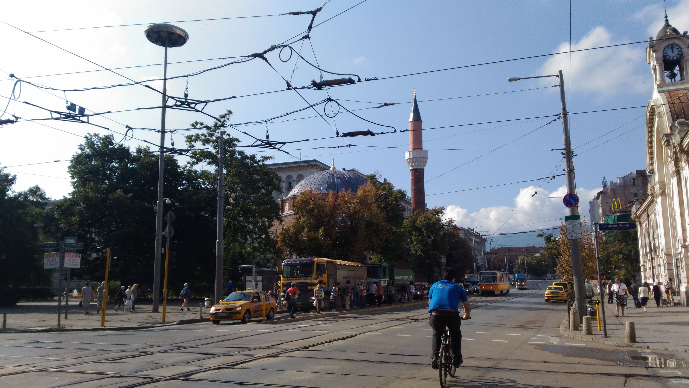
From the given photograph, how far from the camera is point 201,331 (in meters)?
16.5

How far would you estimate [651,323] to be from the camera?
18.0 metres

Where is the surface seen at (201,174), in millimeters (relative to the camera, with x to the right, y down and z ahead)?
(-11641, -1555, 41281)

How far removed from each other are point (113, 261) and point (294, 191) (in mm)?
41101

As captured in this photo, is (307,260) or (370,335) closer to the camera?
(370,335)

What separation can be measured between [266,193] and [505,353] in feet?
102

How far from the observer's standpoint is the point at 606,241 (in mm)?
64375

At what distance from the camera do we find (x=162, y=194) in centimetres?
2991

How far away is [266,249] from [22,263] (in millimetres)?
16792

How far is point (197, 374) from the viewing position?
8109 millimetres

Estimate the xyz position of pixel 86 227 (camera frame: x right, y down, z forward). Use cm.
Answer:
(-1808, 232, 3553)

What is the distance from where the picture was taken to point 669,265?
120 feet

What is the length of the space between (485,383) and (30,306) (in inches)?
1325

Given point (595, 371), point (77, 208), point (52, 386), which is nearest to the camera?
point (52, 386)

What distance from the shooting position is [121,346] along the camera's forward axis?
1206cm

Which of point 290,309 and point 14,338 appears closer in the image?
point 14,338

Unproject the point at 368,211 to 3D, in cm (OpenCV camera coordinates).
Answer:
(195, 145, 4091)

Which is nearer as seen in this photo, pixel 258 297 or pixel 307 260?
pixel 258 297

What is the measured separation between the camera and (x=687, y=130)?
90.2 ft

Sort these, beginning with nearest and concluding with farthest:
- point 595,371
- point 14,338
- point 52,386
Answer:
point 52,386 < point 595,371 < point 14,338

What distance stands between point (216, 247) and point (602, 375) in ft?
67.9

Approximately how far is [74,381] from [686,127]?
3272 cm

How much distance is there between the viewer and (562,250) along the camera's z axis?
36.1 meters
